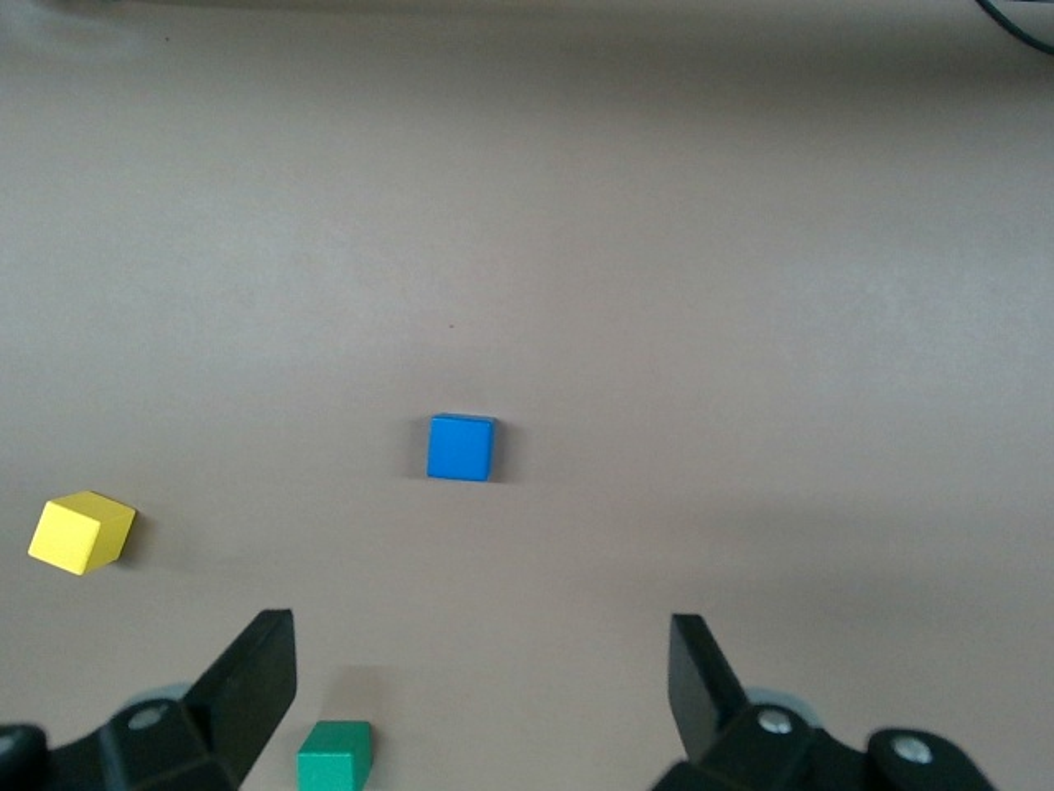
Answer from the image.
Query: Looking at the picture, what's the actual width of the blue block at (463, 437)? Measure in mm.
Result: 49 millimetres
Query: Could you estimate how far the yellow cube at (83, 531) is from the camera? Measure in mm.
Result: 524 millimetres
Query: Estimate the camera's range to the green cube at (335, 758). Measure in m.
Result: 0.534 metres
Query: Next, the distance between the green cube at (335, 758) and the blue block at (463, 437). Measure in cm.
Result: 29.5 centimetres
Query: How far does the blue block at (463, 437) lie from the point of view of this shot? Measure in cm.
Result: 51.7 centimetres
